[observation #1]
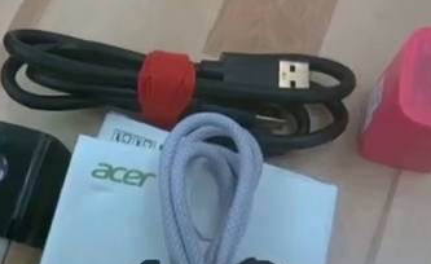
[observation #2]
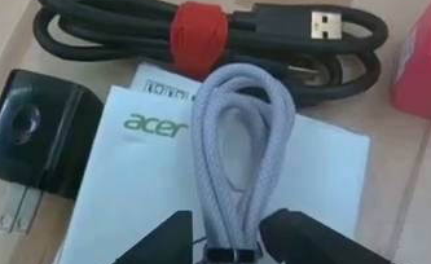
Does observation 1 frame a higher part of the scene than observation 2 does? yes
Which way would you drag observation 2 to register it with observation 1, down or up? down
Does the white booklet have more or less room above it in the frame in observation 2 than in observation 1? less
